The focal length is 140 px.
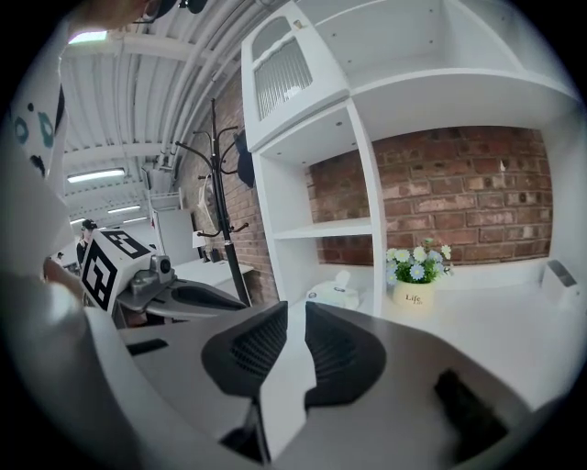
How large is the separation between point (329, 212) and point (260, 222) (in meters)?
0.494

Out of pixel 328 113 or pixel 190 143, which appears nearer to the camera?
pixel 328 113

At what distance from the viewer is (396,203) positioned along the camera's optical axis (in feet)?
1.400

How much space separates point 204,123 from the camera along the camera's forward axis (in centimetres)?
127.6

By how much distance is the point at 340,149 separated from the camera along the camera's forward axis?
0.394 m

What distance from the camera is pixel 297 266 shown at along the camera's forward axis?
1.539 ft

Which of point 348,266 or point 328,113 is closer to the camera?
point 328,113

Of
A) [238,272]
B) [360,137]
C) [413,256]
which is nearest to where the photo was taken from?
[360,137]

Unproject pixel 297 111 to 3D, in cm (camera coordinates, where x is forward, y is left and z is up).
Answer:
(23.8, -0.4, 26.0)

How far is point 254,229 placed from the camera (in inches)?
38.17

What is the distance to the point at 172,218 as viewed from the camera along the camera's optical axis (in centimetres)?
163.3

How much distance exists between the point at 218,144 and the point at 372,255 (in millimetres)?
954

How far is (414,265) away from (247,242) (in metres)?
1.044

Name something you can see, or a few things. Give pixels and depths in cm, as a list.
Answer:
- pack (338, 291): 32.9 cm

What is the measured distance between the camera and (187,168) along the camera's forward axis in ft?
6.152

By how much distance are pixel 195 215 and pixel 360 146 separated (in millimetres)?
2343

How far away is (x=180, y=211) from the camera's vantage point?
5.647ft

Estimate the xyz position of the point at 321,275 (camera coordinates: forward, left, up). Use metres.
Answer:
(0.582, -0.112, -0.182)
